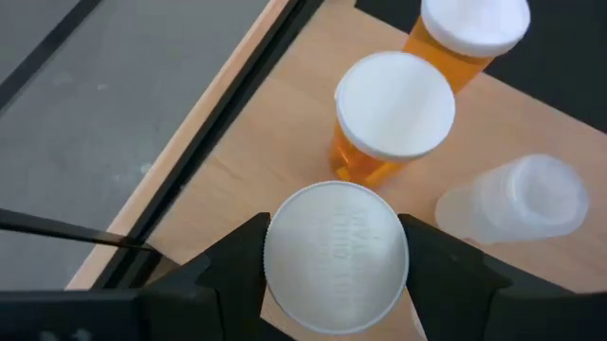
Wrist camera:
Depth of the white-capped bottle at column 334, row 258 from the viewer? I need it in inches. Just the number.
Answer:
3.7
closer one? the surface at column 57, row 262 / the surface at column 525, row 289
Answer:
surface at column 525, row 289
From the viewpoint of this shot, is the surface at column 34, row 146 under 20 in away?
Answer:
no
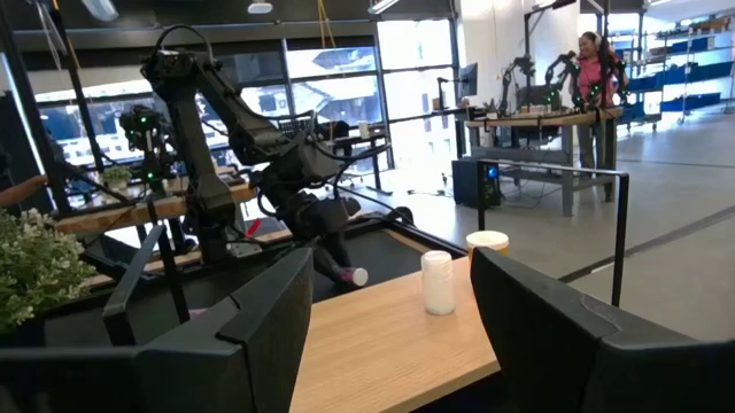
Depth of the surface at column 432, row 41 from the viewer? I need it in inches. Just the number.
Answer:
146.9
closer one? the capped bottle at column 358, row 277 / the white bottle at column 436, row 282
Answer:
white bottle
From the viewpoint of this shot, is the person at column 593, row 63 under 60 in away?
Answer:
no
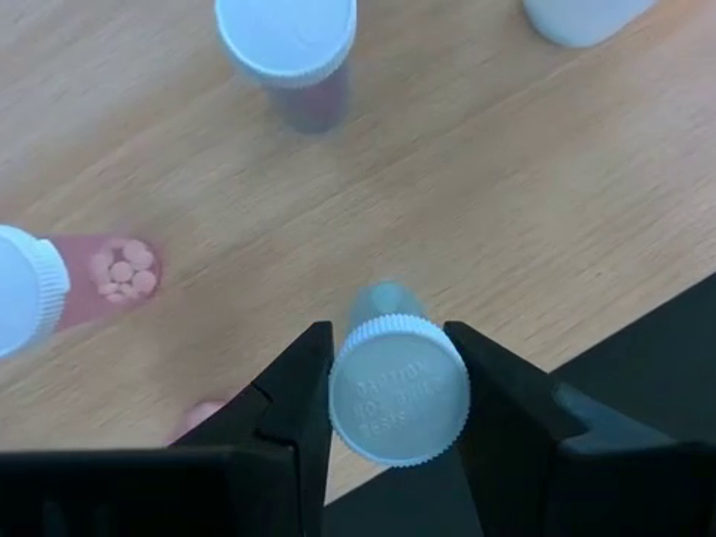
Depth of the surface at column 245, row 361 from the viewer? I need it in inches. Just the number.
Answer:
6.1
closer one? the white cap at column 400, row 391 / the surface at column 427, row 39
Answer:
white cap at column 400, row 391
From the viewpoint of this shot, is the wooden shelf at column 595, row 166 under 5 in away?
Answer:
no
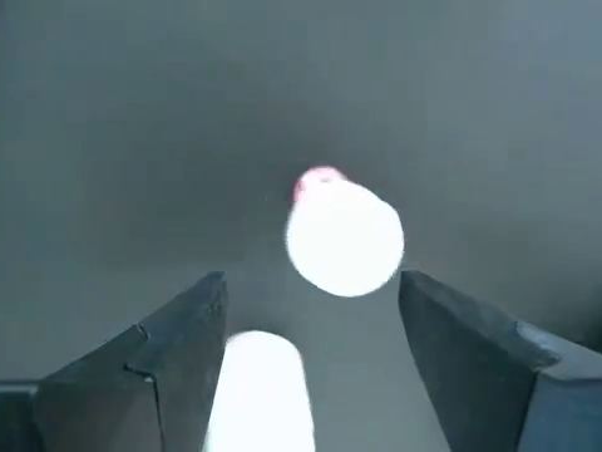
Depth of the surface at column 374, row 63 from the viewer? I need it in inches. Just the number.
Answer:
5.8
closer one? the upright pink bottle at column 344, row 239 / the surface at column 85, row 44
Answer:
upright pink bottle at column 344, row 239
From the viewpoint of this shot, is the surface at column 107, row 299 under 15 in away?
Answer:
yes
